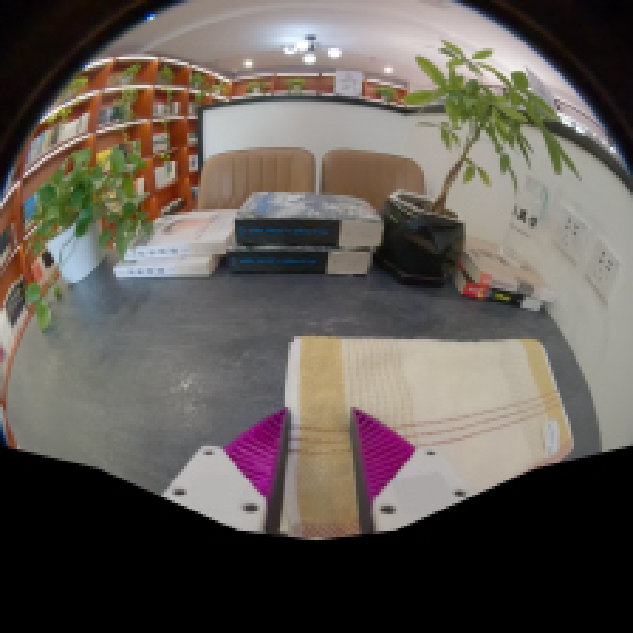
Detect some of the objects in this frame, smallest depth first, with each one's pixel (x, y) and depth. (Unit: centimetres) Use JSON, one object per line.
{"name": "beige striped cloth", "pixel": [495, 413], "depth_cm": 18.2}
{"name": "thick black book", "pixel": [267, 219], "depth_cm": 30.3}
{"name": "black plant pot", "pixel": [425, 247], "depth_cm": 30.9}
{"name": "white book", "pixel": [159, 267], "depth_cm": 33.1}
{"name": "thick black book", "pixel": [241, 258], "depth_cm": 33.2}
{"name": "white book", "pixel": [196, 233], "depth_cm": 35.1}
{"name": "brown leather chair", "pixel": [230, 179], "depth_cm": 72.1}
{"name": "brown leather chair", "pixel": [371, 176], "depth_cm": 76.6}

